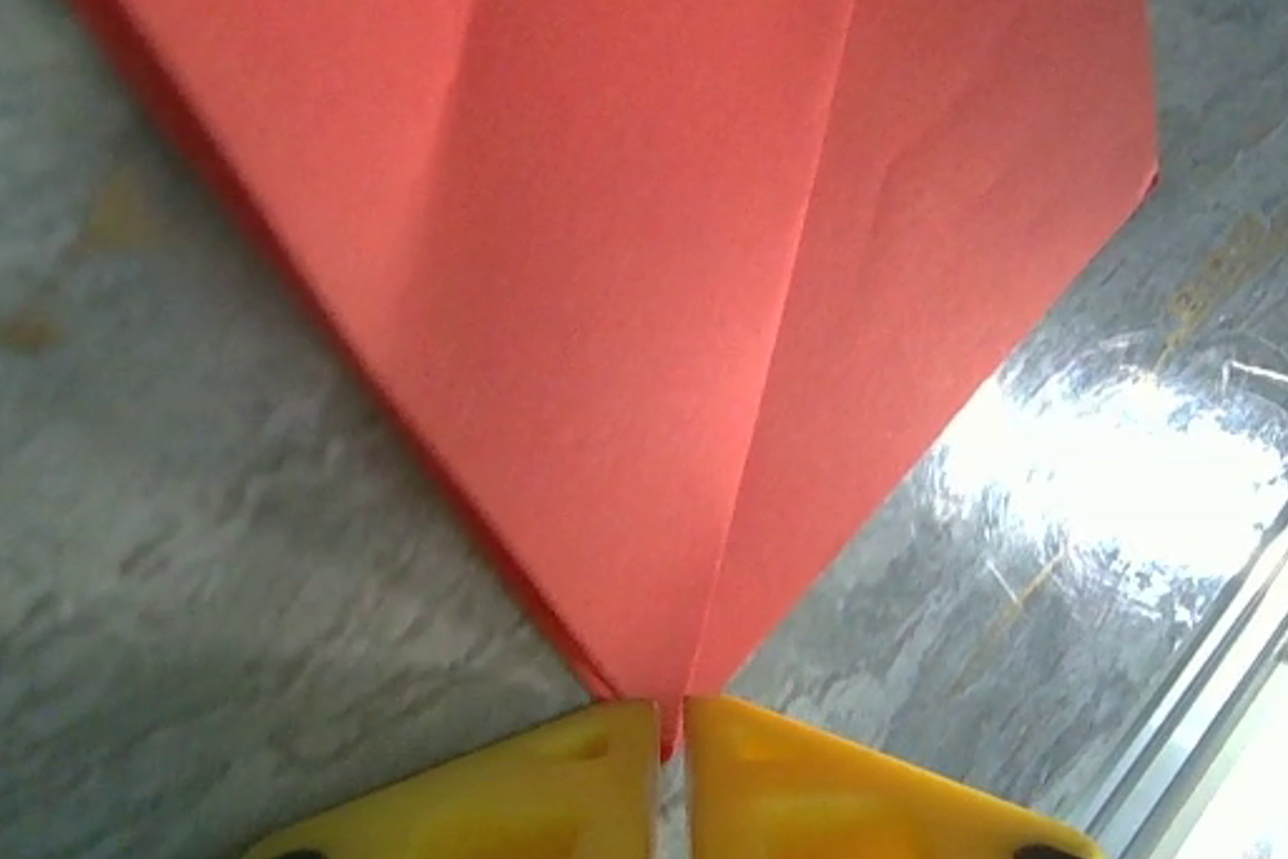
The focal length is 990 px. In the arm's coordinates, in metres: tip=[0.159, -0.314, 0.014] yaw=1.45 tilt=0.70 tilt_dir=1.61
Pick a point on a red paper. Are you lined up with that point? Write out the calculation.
Red paper: at (676, 121)
Spot straight below the gripper: (648, 736)
Offset right in the picture ≈ 0.002 m
Offset up in the picture ≈ 0.058 m
Picture right, in the arm's axes = (cos(yaw), sin(yaw)) = (cos(1.45), sin(1.45)) = (0.121, 0.993)
Picture up, in the arm's axes = (-sin(yaw), cos(yaw)) = (-0.993, 0.121)
Move = offset right × picture right + offset up × picture up = 0.002 × (0.121, 0.993) + 0.058 × (-0.993, 0.121) = (-0.057, 0.009) m
New position = tip + move = (0.159, -0.314) + (-0.057, 0.009) = (0.102, -0.305) m
Length of the move = √((-0.057)² + 0.009²) = 0.058 m
Lined up (within 0.02 m)? 0.058 ≥ 0.02, so no
